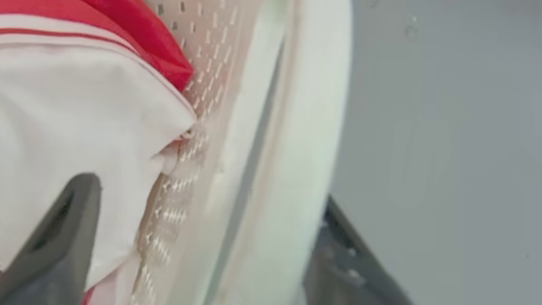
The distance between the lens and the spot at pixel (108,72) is 19.6 centimetres.
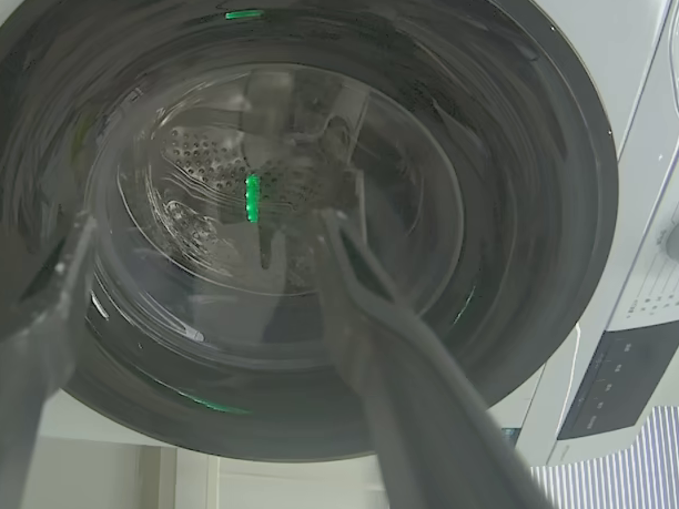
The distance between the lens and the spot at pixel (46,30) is 31.0 centimetres.
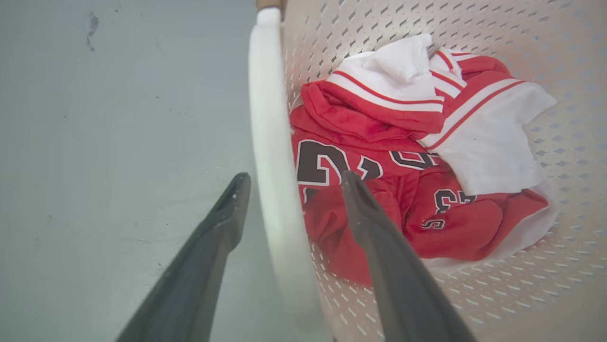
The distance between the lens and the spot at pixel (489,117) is 21.0 centimetres.
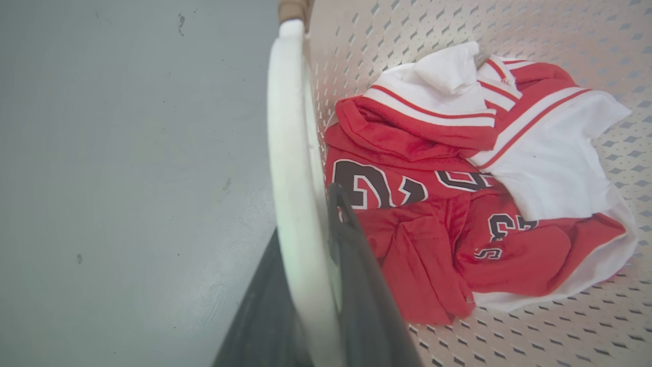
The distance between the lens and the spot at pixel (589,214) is 18.9 centimetres.
